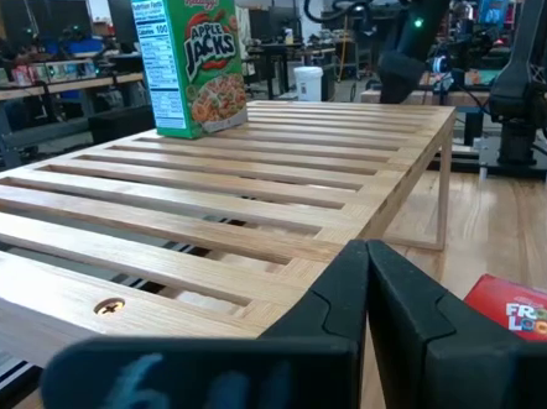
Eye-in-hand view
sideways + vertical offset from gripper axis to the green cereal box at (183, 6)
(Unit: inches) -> You'd move 4.9 inches to the left and 3.3 inches up.
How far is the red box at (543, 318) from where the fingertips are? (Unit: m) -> roughly 0.113 metres
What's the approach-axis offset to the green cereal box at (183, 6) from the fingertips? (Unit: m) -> Around 0.232 metres to go.
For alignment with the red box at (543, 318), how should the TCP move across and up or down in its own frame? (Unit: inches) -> In the gripper frame, pointing the fingers straight at the red box at (543, 318) calls for a shift of 3.3 inches to the right and 2.3 inches down.
